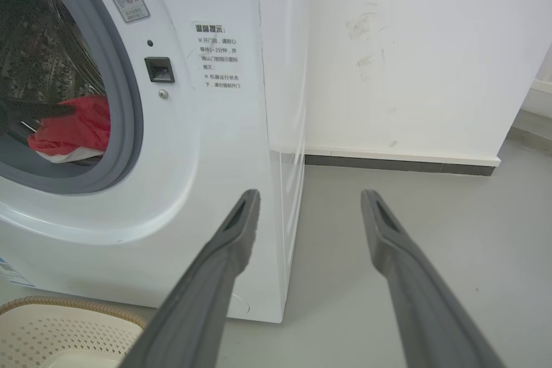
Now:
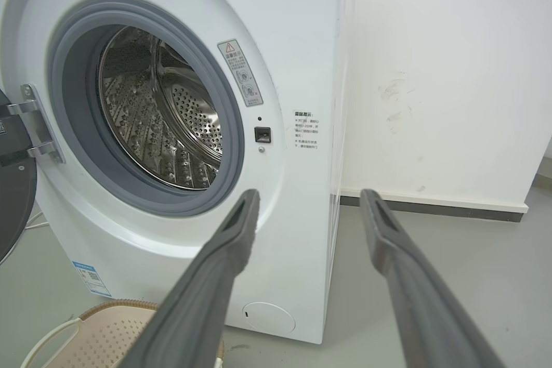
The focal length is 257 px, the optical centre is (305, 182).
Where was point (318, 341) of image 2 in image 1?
[278, 320]
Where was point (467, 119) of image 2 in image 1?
[444, 62]
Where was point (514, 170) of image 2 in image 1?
[491, 121]
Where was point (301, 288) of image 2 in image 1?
[250, 270]
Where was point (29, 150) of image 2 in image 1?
out of view
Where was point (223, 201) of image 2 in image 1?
[130, 172]
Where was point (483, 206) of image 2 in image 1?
[456, 160]
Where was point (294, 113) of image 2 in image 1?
[195, 28]
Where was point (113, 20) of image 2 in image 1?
out of view
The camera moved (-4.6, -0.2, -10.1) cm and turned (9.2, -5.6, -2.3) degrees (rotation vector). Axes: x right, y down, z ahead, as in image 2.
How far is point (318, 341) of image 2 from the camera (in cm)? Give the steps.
Same point in image 1: (278, 320)
Lens distortion: small
Corrected for the turn = (278, 320) rotated by (-9.2, 5.6, 2.3) degrees = (295, 377)
Parallax in y = 377 - 341 = 36 px
Pixels from centre = 377 - 182 = 195 px
Depth = (focal length · move down - pixels from centre · move ahead) / parallax = (257 · (-0.2) - 195 · (-10.1)) / 36 = (-51.4 - (-1969.5)) / 36 = 1918.1 / 36 = 53.3 cm
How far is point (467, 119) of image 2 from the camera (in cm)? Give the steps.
Same point in image 1: (444, 62)
Lens distortion: small
Corrected for the turn = (444, 62) rotated by (-9.2, 5.6, 2.3) degrees = (473, 110)
Parallax in y = 110 - 119 = -9 px, too small to triangulate
Estimated depth ≈ 81.6 cm
